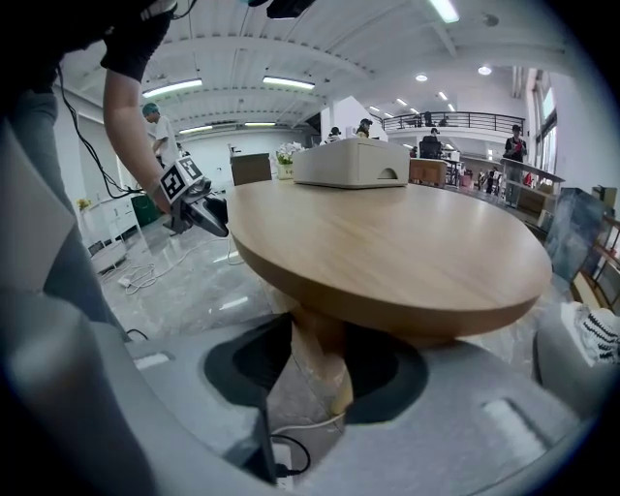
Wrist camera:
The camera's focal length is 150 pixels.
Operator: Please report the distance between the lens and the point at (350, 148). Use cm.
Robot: It's 21.4 cm away.
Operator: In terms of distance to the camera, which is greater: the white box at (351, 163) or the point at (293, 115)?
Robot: Looks like the point at (293, 115).
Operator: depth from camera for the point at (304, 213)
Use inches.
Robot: Roughly 5.1 in from the viewpoint.
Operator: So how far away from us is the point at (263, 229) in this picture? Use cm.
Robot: 9.9 cm.
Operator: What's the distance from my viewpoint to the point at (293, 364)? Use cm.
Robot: I'd estimate 37.0 cm.
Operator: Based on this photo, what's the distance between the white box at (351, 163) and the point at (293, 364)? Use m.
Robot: Estimated: 0.544 m.
